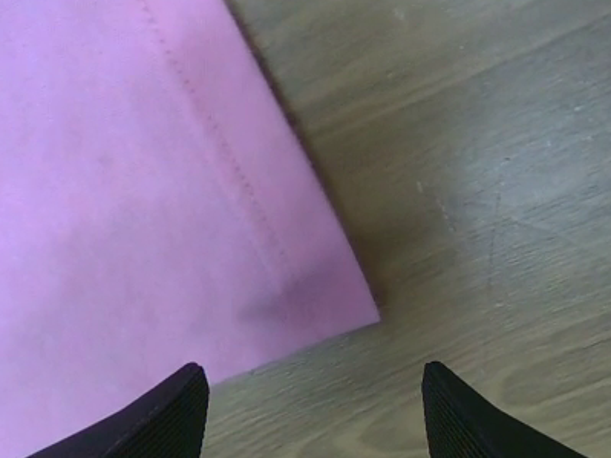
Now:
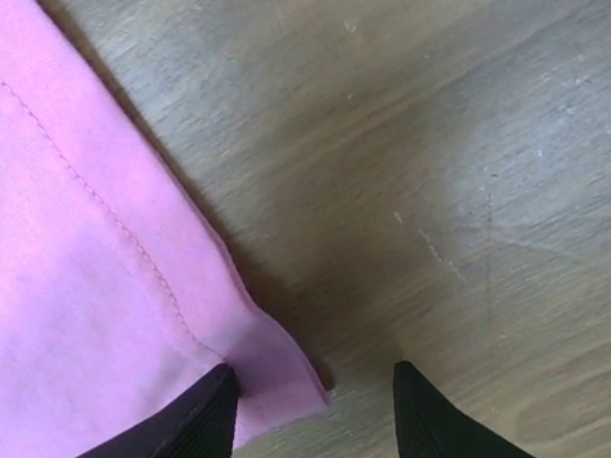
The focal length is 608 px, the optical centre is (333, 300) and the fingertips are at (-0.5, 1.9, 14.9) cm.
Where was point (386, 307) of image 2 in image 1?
[400, 267]
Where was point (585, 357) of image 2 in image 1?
[568, 331]
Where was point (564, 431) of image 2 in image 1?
[543, 398]
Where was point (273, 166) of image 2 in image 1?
[317, 128]
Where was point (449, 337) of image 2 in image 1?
[451, 301]
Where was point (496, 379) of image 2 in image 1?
[489, 343]
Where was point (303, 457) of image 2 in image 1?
[307, 401]
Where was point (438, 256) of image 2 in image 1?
[451, 226]
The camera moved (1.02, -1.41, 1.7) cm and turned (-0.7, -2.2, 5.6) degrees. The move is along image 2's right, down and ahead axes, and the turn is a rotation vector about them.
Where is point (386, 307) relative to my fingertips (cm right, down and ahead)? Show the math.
Same point in image 1: (400, 267)
Lens distortion: small
With the camera's turn undone = (400, 267) rotated by (0.7, 2.2, -5.6) degrees = (420, 252)
Shift in y = 252 - 307 = -55 px
Pixels from centre = 252 - 300 = -48 px
Depth = (focal length * move down - pixels from centre * move ahead) / shift = (608 * (-1.41) - (-48) * 1.7) / (-55) = (-857.28 - (-81.6)) / (-55) = -775.68 / (-55) = 14.1 cm
Right of the camera = (x - centre x) * depth / focal length = (386 - 333) * 14.1 / 608 = 1.2 cm
Down from the camera = (y - centre y) * depth / focal length = (307 - 300) * 14.1 / 608 = 0.2 cm
Offset = (right, down, depth) - fingertips = (1.2, 0.2, 14.1) - (-0.5, 1.9, 14.9) = (1.7, -1.7, -0.8) cm
Between the fingers? maybe
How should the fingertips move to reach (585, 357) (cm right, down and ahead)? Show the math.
Same point in image 1: (568, 331)
Lens distortion: small
With the camera's turn undone = (568, 331) rotated by (0.7, 2.2, -5.6) degrees = (597, 299)
Shift in y = 299 - 357 = -58 px
Pixels from centre = 299 - 300 = -1 px
Depth = (focal length * move down - pixels from centre * move ahead) / shift = (608 * (-1.41) - (-1) * 1.7) / (-58) = (-857.28 - (-1.7)) / (-58) = -855.58 / (-58) = 14.8 cm
Right of the camera = (x - centre x) * depth / focal length = (585 - 333) * 14.8 / 608 = 6.1 cm
Down from the camera = (y - centre y) * depth / focal length = (357 - 300) * 14.8 / 608 = 1.4 cm
Offset = (right, down, depth) - fingertips = (6.1, 1.4, 14.8) - (-0.5, 1.9, 14.9) = (6.6, -0.5, -0.1) cm
Between the fingers? no
